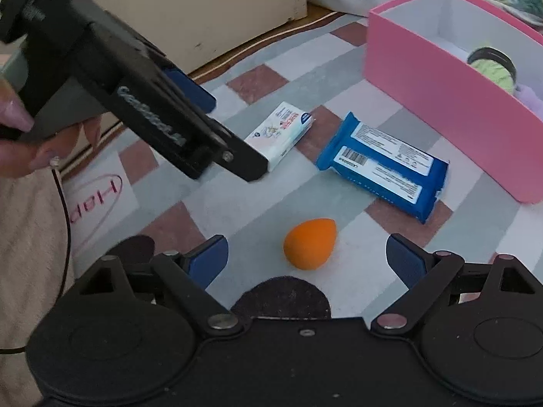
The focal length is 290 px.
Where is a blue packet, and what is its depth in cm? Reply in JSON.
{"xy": [407, 176], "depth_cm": 27.1}
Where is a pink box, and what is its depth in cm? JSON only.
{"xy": [486, 112], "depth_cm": 24.4}
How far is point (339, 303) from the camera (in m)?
0.229
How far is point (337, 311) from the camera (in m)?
0.225
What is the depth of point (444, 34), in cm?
41.8
